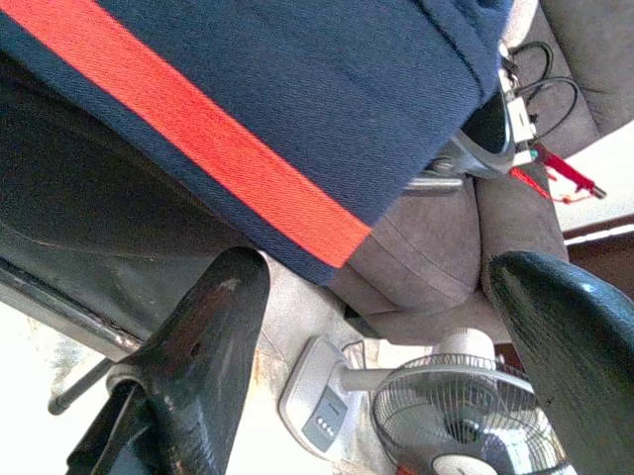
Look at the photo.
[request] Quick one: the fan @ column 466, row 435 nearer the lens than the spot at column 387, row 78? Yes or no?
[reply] No
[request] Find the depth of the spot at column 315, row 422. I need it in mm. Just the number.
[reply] 847
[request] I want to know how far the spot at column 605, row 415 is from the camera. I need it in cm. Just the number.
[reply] 6.3
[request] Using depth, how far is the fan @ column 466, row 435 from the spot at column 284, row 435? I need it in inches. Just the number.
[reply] 14.1
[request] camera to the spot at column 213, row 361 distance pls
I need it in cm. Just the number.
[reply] 6.4
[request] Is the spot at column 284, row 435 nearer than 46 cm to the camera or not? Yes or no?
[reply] No
